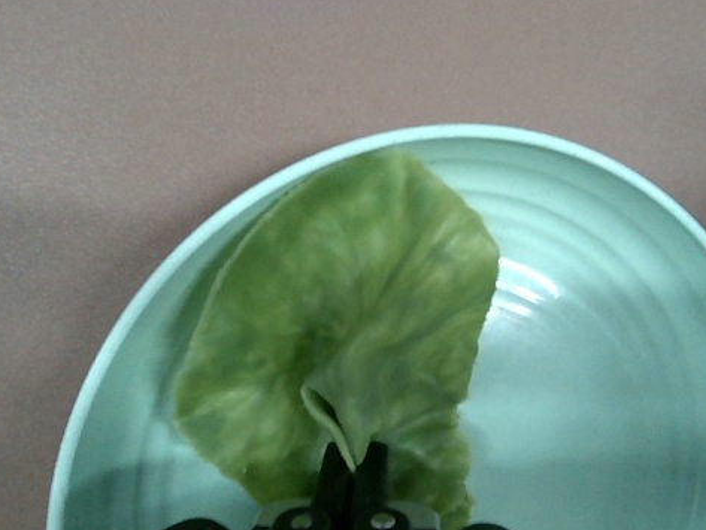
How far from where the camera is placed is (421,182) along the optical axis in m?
0.142

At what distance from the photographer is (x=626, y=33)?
17.5 centimetres

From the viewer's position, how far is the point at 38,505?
14.9cm

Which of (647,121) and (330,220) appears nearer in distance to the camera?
(330,220)

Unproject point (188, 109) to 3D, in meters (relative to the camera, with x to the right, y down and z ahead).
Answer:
(-0.042, -0.040, 0.153)

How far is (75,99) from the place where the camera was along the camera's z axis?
149 mm

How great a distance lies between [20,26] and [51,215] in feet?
0.152

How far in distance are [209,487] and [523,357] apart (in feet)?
0.309

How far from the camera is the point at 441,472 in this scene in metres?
0.147

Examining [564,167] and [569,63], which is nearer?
[564,167]

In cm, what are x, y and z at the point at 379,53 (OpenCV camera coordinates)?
(0.8, -5.9, 16.2)

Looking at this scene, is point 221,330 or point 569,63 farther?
point 569,63

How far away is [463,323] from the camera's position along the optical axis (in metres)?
0.146

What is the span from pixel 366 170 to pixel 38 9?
0.089m

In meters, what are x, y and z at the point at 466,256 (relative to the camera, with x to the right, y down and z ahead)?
(0.029, -0.002, 0.144)

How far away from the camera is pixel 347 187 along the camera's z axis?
0.463ft

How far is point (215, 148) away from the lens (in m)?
0.155

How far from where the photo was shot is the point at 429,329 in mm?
145

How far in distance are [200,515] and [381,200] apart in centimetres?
9.7

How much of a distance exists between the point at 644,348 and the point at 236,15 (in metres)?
0.148

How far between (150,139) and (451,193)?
0.256 ft
